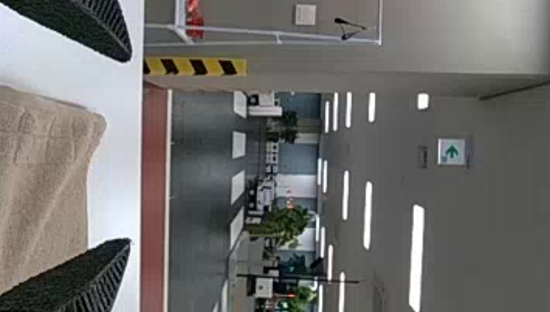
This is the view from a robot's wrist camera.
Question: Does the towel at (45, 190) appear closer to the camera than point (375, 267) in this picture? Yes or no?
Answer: Yes

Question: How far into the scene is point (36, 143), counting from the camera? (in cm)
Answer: 34.0 cm

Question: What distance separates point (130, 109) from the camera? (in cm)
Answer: 55.9 cm

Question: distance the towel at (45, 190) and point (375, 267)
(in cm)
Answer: 624.3 cm

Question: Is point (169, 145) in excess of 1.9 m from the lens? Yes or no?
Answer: Yes

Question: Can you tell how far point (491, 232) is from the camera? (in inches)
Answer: 105.3 in

